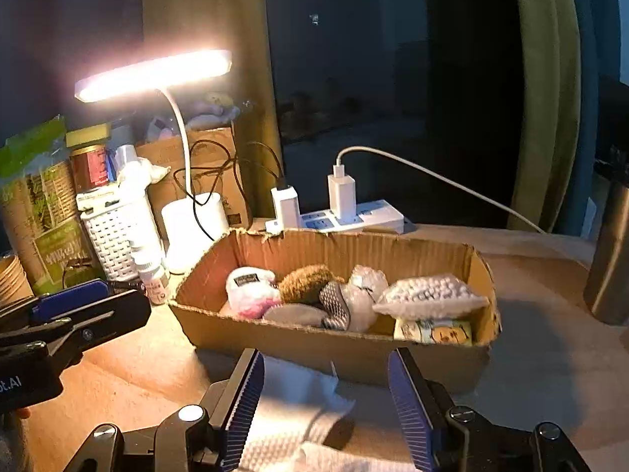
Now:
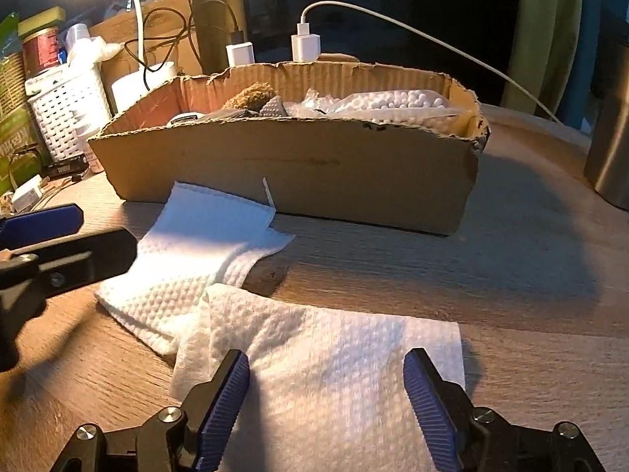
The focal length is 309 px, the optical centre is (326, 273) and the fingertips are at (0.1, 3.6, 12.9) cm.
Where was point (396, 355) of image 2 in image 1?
out of view
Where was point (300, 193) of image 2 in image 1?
[357, 369]
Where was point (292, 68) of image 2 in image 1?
[340, 238]
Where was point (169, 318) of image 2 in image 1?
[268, 465]
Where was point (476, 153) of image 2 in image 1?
[489, 353]
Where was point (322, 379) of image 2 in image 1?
out of view
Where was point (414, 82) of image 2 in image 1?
[442, 255]
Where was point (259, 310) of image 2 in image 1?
[341, 461]
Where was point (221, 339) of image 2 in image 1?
out of view
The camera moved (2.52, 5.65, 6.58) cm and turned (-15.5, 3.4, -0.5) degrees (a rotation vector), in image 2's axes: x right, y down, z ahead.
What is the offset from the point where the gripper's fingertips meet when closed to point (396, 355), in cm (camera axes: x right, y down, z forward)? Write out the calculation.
In image 1: out of view, so can't triangulate
Depth: about 12.3 cm
Right of the camera: about 2.9 cm
Down from the camera: about 3.4 cm
From the fingertips = (right, down, depth) - fingertips = (2.9, 3.4, 12.3) - (0.1, 3.6, 12.9) = (2.8, -0.2, -0.6) cm
Between the fingers? maybe
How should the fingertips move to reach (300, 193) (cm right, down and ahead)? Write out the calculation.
In image 1: (357, 369)
Lens distortion: too large to triangulate
Depth: about 16.9 cm
Right of the camera = (x - centre x) * depth / focal length = (300 - 326) * 16.9 / 309 = -1.4 cm
Down from the camera = (y - centre y) * depth / focal length = (193 - 273) * 16.9 / 309 = -4.4 cm
From the fingertips = (right, down, depth) - fingertips = (-1.4, -4.4, 16.9) - (0.1, 3.6, 12.9) = (-1.5, -8.0, 4.0) cm
Between the fingers? no
